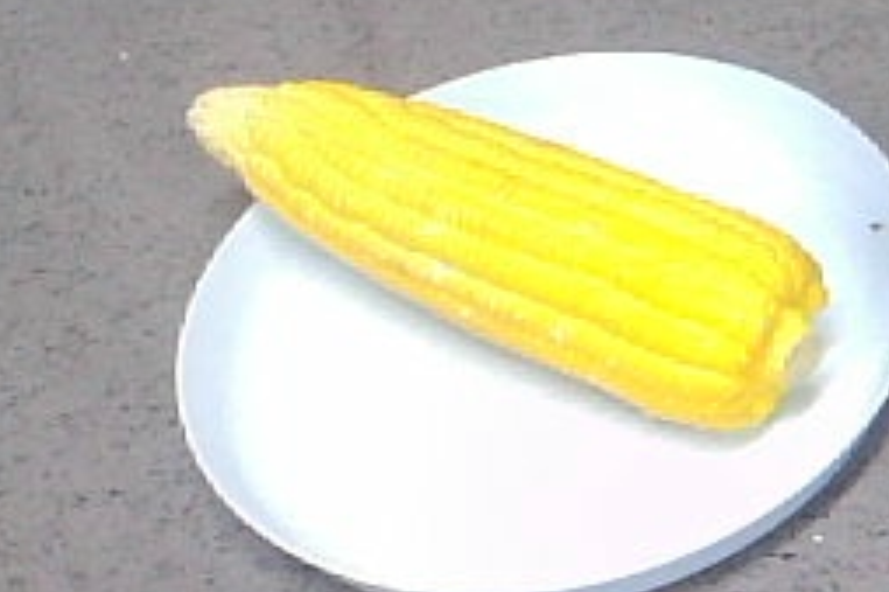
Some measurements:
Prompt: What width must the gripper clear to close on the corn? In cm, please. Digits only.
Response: 4.8

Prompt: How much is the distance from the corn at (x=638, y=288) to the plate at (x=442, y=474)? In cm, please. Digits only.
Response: 6.6

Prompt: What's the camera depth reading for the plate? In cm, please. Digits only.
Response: 40.2

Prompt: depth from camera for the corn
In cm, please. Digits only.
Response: 37.7

